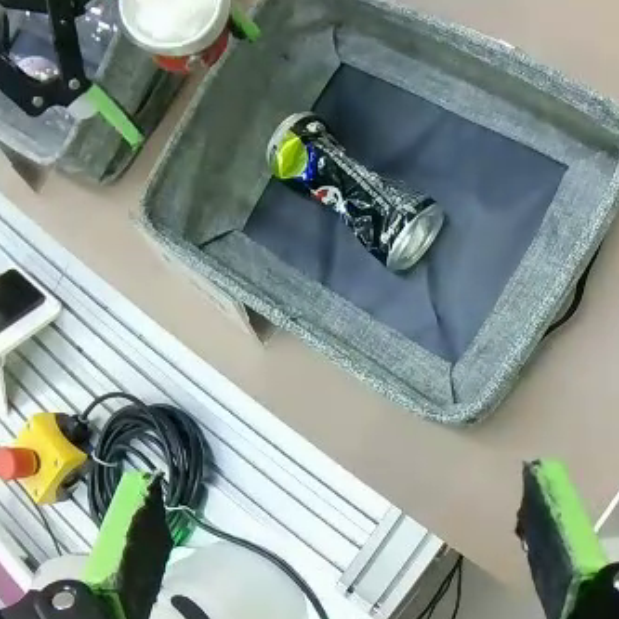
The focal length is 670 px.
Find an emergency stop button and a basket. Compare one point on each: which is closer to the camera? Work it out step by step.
Emergency stop button: at (30, 463), depth: about 66.2 cm
Basket: at (536, 333), depth: about 37.1 cm
Comparison: 37.1 < 66.2
Closer to the camera: basket
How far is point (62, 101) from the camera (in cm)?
29.3
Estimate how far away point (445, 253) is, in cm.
47.1
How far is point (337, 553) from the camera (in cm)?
61.1
